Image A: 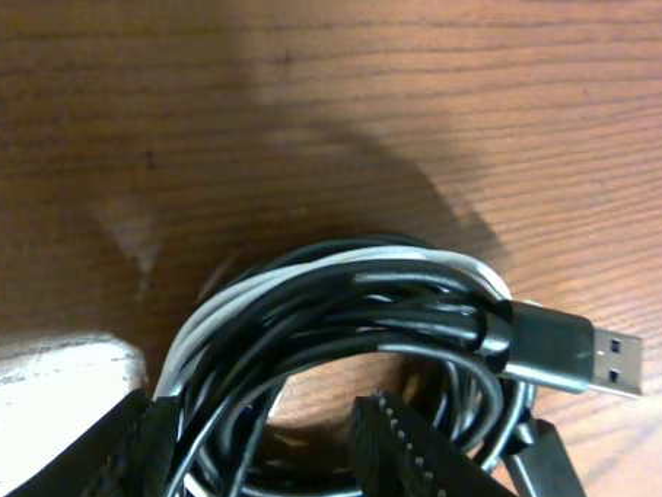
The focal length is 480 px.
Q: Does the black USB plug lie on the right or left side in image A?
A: right
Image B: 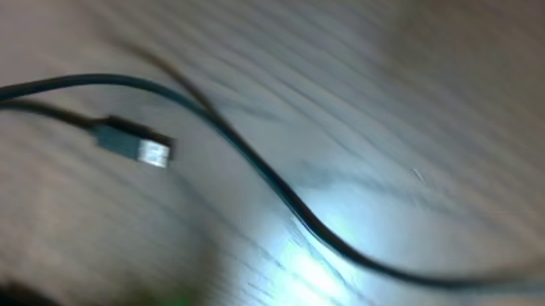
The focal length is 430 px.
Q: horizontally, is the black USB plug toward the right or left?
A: left
